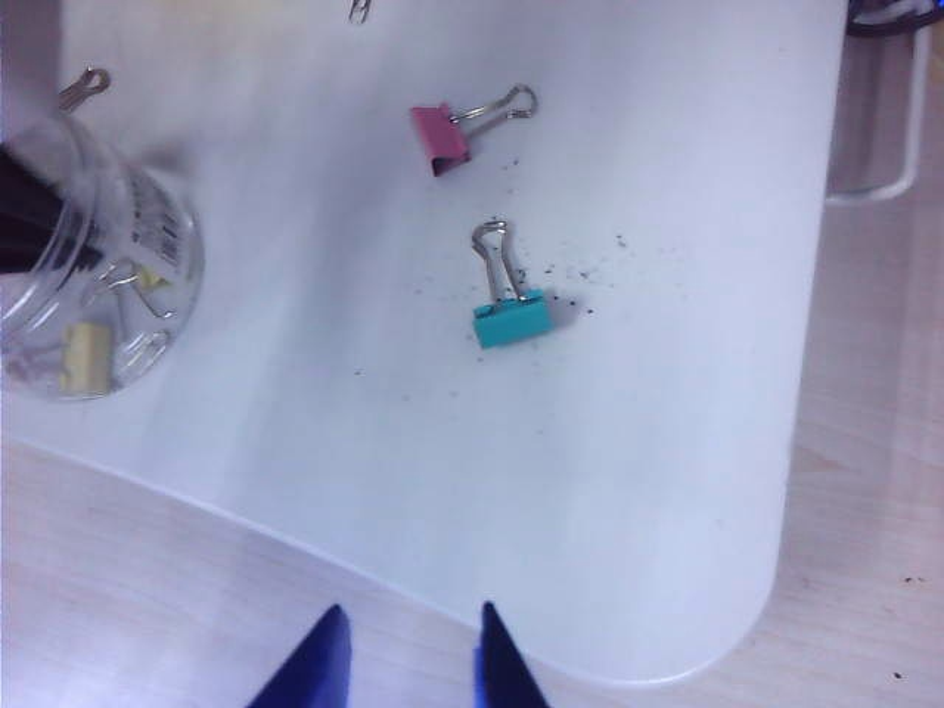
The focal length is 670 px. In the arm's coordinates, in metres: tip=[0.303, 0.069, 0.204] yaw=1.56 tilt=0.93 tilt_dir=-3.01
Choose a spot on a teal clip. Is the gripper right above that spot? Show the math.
Teal clip: at (506, 320)
Spot straight below the gripper: (532, 611)
Error right in the picture ≈ -0.005 m
Error up in the picture ≈ 0.092 m
Picture right, in the arm's axes = (cos(yaw), sin(yaw)) = (cos(1.56), sin(1.56)) = (0.011, 1.000)
Picture up, in the arm's axes = (-sin(yaw), cos(yaw)) = (-1.000, 0.011)
Move = error right * picture right + error up * picture up = -0.005 * (0.011, 1.000) + 0.092 * (-1.000, 0.011) = (-0.092, -0.004) m
Target = tip + move = (0.303, 0.069) + (-0.092, -0.004) = (0.211, 0.065) m
Length of the move = sqrt((-0.092)^2 + (-0.004)^2) = 0.092 m
Lined up (within 0.02 m)? 0.092 >= 0.02, so no
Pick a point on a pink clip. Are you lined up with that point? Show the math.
Pink clip: at (437, 124)
Spot straight below the gripper: (532, 611)
Error right in the picture ≈ -0.033 m
Error up in the picture ≈ 0.176 m
Picture right, in the arm's axes = (cos(yaw), sin(yaw)) = (cos(1.56), sin(1.56)) = (0.011, 1.000)
Picture up, in the arm's axes = (-sin(yaw), cos(yaw)) = (-1.000, 0.011)
Move = error right * picture right + error up * picture up = -0.033 * (0.011, 1.000) + 0.176 * (-1.000, 0.011) = (-0.176, -0.031) m
Target = tip + move = (0.303, 0.069) + (-0.176, -0.031) = (0.127, 0.038) m
Length of the move = sqrt((-0.176)^2 + (-0.031)^2) = 0.179 m
Lined up (within 0.02 m)? 0.179 >= 0.02, so no
